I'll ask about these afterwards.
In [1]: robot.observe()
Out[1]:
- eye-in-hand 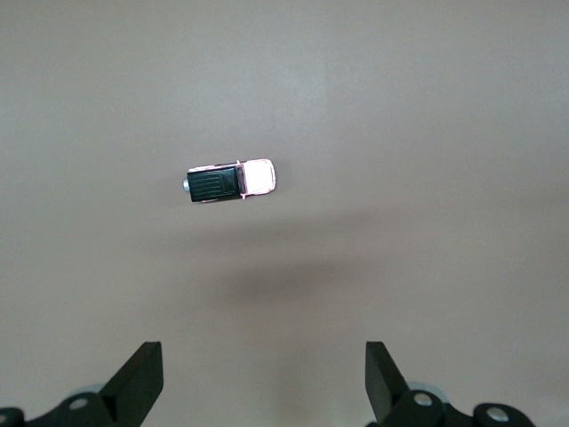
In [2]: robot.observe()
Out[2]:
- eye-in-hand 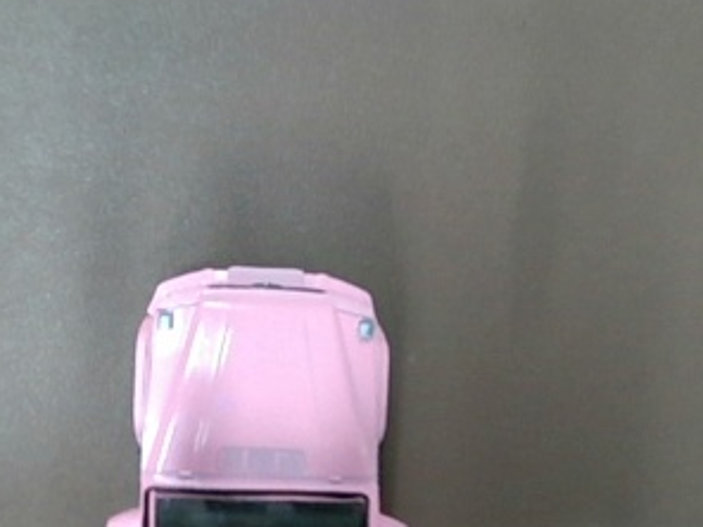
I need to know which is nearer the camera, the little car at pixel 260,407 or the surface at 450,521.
little car at pixel 260,407
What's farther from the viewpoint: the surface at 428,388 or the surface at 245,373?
surface at 428,388
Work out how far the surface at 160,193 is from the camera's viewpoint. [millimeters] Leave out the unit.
202
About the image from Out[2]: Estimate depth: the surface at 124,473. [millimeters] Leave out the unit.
199
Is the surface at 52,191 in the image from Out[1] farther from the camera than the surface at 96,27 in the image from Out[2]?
yes
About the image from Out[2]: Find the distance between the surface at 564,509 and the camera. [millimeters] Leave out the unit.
213
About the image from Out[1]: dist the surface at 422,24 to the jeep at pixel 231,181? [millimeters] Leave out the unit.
359
